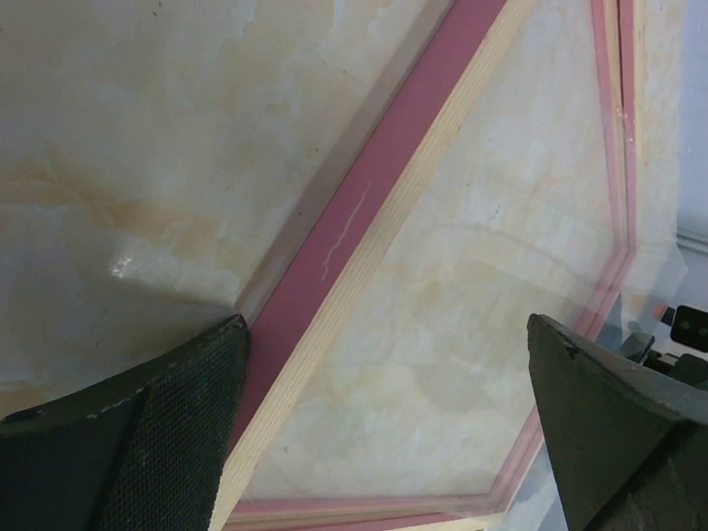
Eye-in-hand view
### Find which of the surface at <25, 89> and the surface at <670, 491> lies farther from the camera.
The surface at <25, 89>.

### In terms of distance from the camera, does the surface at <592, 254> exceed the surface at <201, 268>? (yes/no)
Yes.

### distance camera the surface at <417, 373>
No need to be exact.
About 260 millimeters.

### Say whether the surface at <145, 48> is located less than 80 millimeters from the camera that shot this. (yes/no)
No.

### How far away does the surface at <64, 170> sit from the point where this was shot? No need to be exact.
About 105 millimeters.

